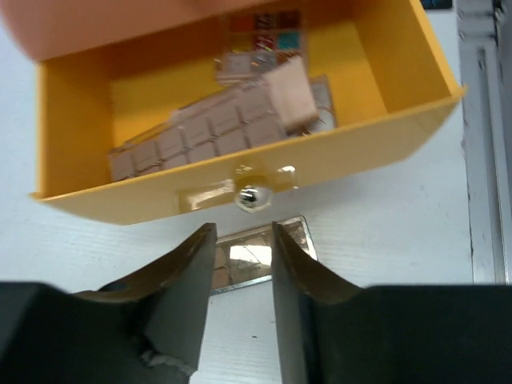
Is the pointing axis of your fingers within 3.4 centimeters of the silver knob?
Yes
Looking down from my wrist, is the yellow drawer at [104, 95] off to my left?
Yes
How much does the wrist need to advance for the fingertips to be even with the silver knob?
3.4 centimeters
